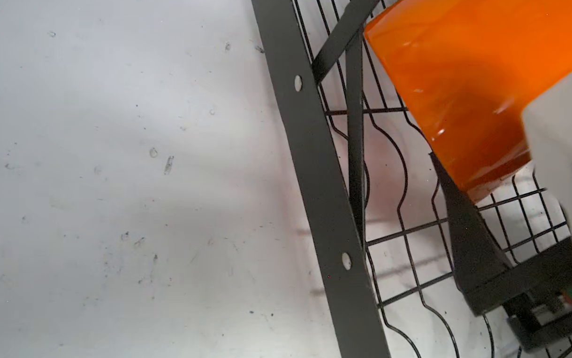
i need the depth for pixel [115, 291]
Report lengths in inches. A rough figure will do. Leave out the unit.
7
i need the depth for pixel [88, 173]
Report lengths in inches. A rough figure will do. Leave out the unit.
8
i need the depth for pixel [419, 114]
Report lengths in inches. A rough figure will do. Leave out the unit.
5
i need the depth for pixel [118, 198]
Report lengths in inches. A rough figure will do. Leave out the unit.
8
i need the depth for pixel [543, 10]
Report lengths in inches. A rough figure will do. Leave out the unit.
5
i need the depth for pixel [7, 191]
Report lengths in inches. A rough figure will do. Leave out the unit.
7
